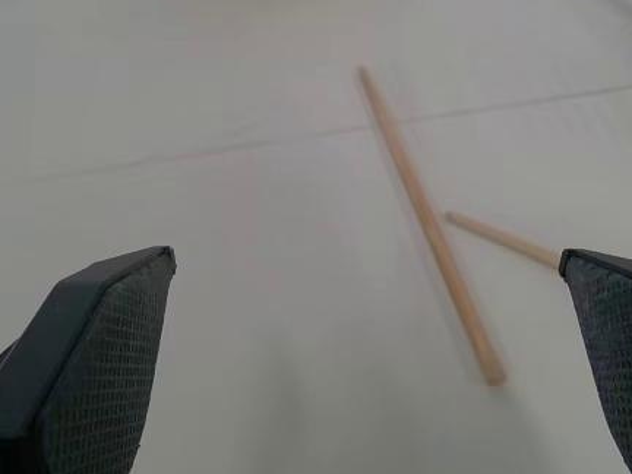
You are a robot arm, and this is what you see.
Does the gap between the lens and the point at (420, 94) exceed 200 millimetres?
yes
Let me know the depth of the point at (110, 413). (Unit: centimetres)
Depth: 7.3 centimetres.
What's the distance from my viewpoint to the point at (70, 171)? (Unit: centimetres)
32.2 centimetres from the camera.
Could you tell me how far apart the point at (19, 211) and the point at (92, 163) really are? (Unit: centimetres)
They're about 4.6 centimetres apart.
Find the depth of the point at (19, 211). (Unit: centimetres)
30.4 centimetres or so.
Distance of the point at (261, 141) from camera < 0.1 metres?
no
